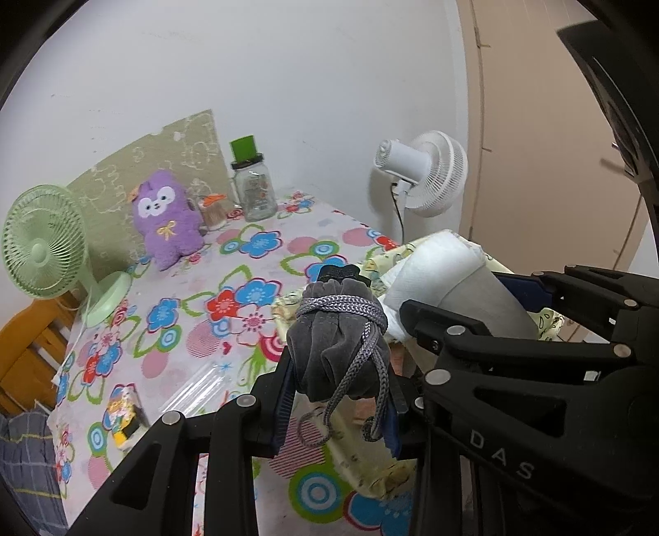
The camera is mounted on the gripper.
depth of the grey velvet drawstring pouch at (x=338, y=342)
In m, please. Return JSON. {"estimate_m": 0.101}
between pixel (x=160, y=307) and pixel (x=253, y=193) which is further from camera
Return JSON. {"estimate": "pixel (x=253, y=193)"}
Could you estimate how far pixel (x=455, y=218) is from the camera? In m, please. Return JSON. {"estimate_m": 1.228}
